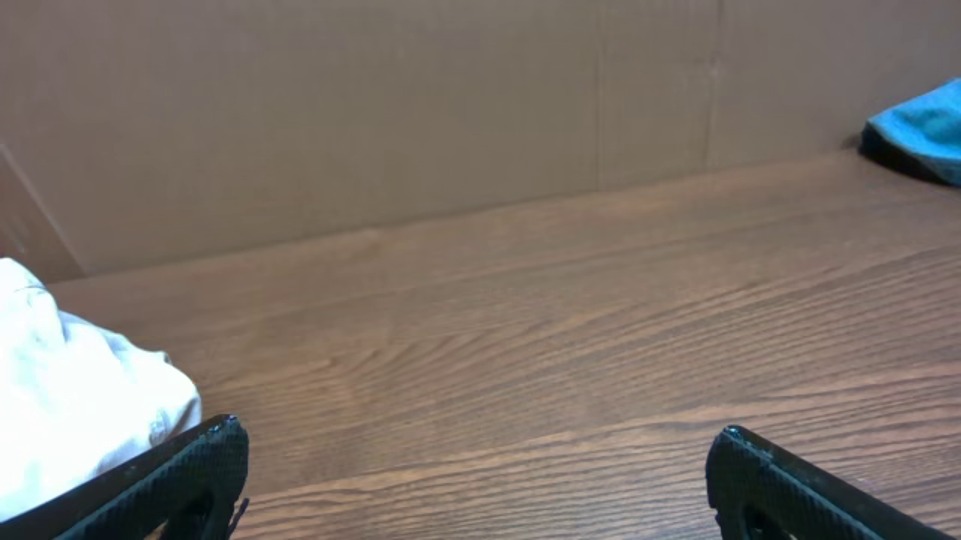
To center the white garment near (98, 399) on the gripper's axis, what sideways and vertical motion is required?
20.3 centimetres to the left, 10.2 centimetres down
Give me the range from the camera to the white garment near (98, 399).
25.6 centimetres
